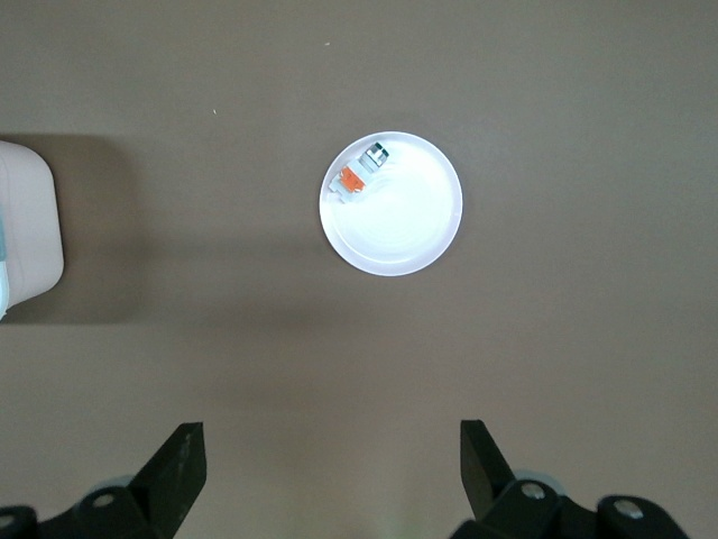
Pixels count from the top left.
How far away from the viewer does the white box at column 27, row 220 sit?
The camera is 20.0 inches from the white box at column 27, row 220.
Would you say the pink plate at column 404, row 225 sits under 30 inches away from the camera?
Yes.
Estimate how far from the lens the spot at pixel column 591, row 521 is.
3.9 inches, roughly.
